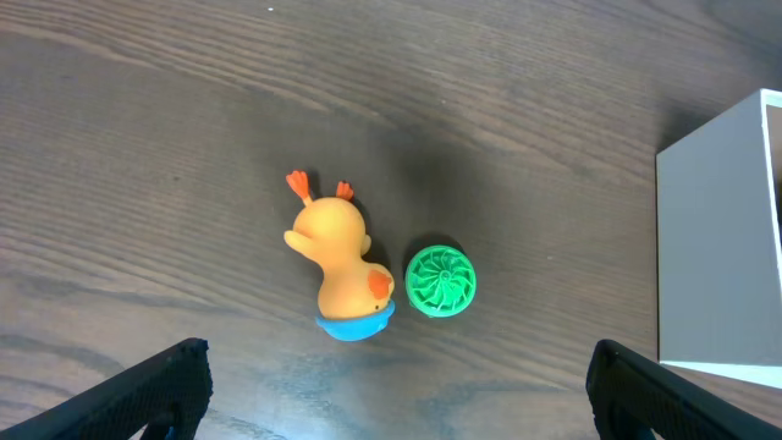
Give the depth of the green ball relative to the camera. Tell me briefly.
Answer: Relative to the camera, the green ball sits at a depth of 28.2 centimeters.
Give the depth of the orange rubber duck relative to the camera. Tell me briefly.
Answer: Relative to the camera, the orange rubber duck sits at a depth of 26.8 centimeters.
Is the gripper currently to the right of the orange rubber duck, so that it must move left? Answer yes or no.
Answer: Yes
